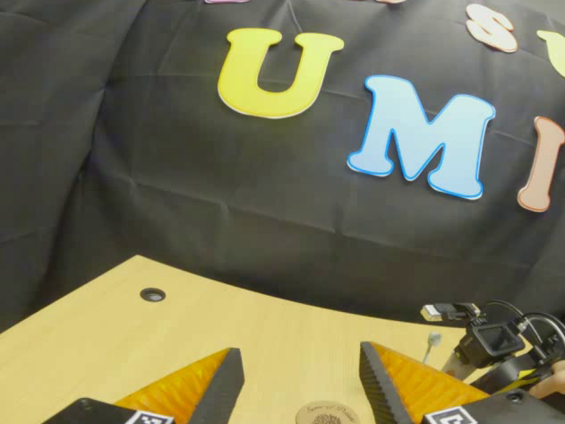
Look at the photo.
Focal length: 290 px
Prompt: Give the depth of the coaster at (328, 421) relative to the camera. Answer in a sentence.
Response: The z-distance from the camera to the coaster at (328, 421) is 340 millimetres.

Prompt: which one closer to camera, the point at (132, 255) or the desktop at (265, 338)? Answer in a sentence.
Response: When the point at (132, 255) and the desktop at (265, 338) are compared by distance to the camera, the closer is the desktop at (265, 338).

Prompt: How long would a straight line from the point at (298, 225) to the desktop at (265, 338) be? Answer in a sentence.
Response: distance from the point at (298, 225) to the desktop at (265, 338) is roughly 395 millimetres

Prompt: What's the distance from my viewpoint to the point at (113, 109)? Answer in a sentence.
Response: The point at (113, 109) is at a depth of 938 millimetres.

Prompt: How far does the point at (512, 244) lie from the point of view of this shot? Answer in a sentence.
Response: The camera sees the point at (512, 244) at a depth of 711 millimetres.

